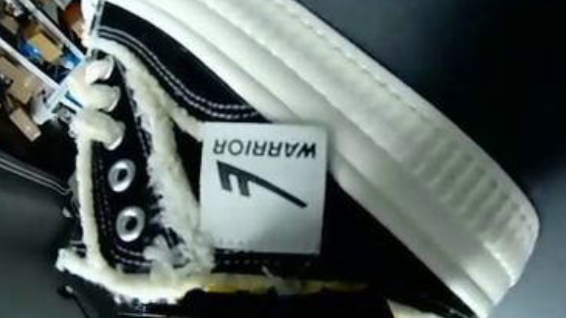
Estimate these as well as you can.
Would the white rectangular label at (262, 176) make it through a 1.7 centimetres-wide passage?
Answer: no
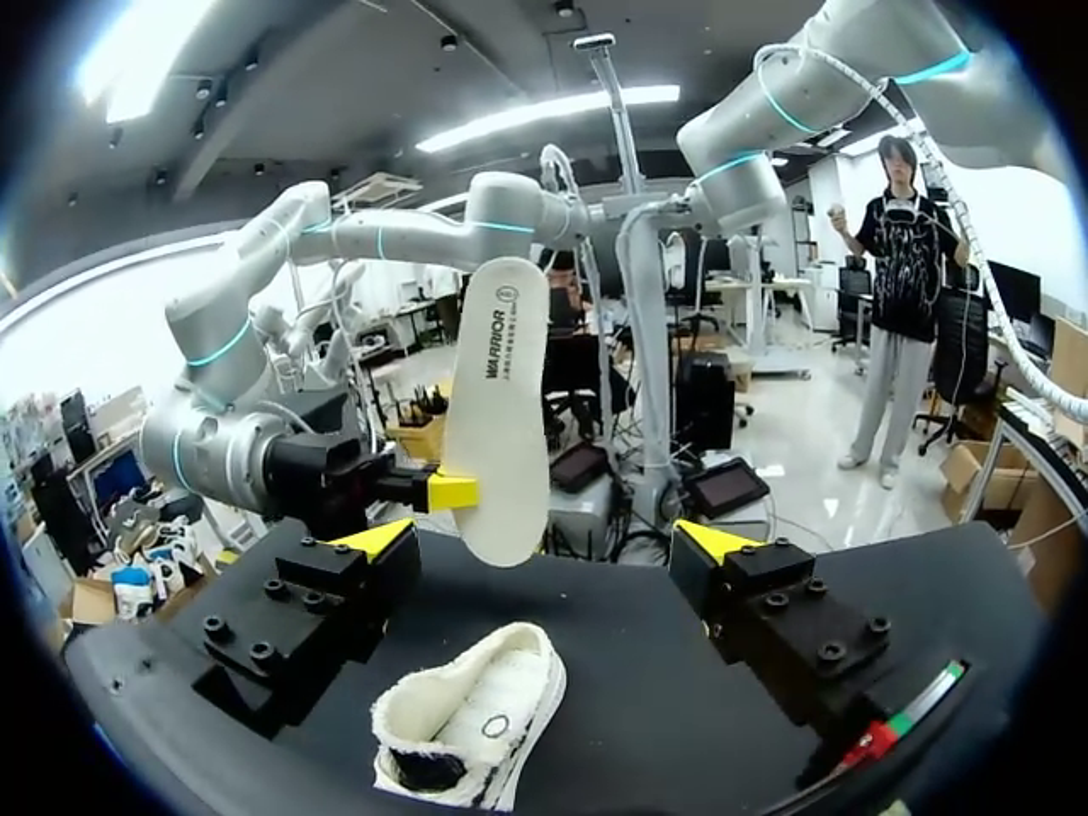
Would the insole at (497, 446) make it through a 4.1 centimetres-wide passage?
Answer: no
